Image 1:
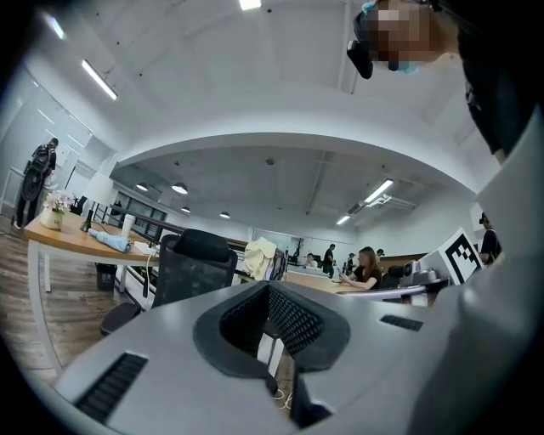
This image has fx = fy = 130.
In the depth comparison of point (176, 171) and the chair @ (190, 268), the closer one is the chair @ (190, 268).
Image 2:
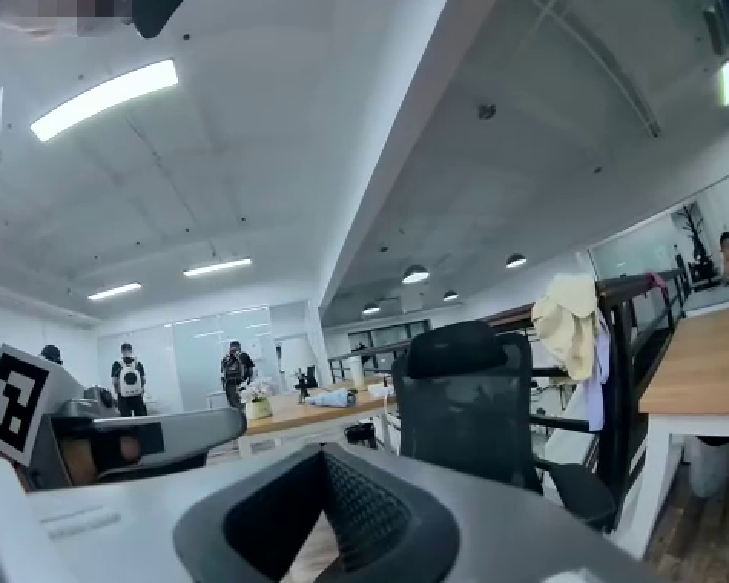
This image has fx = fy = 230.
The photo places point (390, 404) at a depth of 0.9 meters.
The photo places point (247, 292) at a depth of 4.5 meters.
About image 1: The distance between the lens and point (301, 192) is 4.7 meters.
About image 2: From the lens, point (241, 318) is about 4.4 meters away.
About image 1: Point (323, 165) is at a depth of 3.2 meters.
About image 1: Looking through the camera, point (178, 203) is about 6.1 meters away.
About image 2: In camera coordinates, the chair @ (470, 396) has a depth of 0.7 meters.
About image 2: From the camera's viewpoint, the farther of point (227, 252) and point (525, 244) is point (525, 244).
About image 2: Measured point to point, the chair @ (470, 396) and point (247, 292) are 4.8 meters apart.
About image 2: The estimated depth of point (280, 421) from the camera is 0.8 meters.
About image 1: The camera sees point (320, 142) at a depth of 1.2 meters.
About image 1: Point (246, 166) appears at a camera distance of 3.8 meters.
